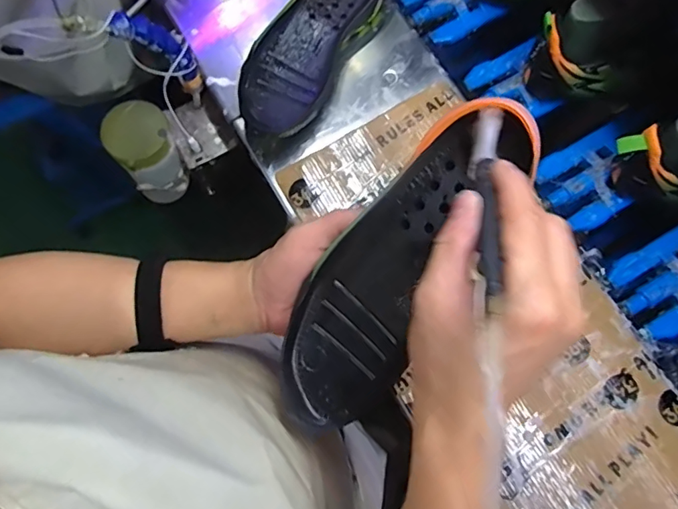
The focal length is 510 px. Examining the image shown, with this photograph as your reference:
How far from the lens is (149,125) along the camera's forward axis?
1.891 ft

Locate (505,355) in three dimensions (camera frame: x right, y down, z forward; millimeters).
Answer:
(78, 47, 241)

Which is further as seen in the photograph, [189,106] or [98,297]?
[189,106]

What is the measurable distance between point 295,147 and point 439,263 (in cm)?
33.4

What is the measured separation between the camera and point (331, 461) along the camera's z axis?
438 millimetres

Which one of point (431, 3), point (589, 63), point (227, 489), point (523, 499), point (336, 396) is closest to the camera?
point (227, 489)

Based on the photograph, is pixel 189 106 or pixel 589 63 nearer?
pixel 589 63

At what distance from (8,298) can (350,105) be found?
0.39 m

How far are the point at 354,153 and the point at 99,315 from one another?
301 millimetres

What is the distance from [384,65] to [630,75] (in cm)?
27.3

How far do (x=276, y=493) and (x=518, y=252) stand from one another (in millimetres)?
191

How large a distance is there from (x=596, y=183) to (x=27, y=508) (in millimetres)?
591

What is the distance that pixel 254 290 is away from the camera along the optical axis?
0.40 m

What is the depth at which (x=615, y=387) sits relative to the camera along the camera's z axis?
497 millimetres

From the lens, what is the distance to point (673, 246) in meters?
0.57

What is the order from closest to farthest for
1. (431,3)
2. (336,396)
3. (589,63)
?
(336,396), (589,63), (431,3)

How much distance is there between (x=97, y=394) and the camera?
0.981 ft

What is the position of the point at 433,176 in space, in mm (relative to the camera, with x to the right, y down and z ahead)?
(66, -54, 355)

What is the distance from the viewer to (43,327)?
1.285 ft

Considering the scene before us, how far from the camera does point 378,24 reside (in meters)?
0.61

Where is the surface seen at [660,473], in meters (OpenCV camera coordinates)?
(0.299, 0.203, 0.476)

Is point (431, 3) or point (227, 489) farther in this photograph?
point (431, 3)

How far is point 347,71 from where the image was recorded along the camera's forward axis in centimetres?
61.0
